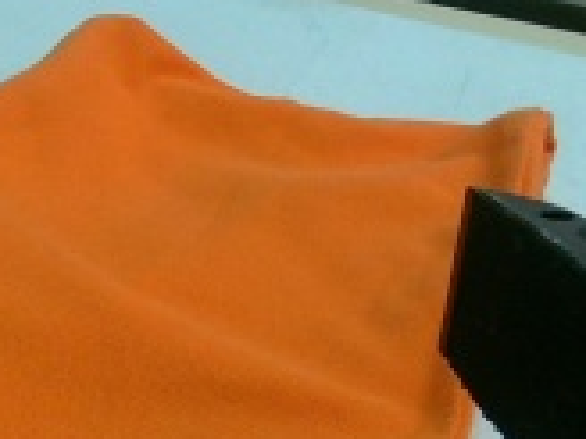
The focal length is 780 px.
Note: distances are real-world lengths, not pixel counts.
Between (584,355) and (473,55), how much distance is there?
0.360 meters

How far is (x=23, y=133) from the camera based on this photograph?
0.272 metres

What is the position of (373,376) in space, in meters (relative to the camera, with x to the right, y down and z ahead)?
(0.021, 0.043, 0.220)

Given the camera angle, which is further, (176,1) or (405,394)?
(176,1)

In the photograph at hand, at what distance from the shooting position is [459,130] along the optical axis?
317mm

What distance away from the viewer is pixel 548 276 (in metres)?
0.092

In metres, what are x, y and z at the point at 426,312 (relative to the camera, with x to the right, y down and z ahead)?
(0.038, 0.028, 0.240)

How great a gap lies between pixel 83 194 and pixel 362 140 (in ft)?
0.358

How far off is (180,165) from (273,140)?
0.039 m

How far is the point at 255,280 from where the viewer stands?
0.243 m

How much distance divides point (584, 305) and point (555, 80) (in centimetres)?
35.1

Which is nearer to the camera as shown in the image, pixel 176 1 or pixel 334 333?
pixel 334 333

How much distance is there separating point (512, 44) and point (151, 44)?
20.8 cm

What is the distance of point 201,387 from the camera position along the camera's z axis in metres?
0.203

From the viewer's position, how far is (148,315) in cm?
21.4

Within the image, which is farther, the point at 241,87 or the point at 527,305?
the point at 241,87

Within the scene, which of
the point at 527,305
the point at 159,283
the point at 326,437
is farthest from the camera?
the point at 159,283

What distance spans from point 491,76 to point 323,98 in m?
0.090

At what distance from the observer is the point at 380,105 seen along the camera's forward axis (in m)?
0.372

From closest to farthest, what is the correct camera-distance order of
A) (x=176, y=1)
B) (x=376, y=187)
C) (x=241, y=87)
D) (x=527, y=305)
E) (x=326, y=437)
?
(x=527, y=305) < (x=326, y=437) < (x=376, y=187) < (x=241, y=87) < (x=176, y=1)

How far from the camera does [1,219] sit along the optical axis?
22.9cm

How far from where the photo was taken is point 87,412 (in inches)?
7.61

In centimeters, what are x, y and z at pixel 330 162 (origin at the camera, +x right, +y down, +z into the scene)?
(1.2, -2.1, 30.4)
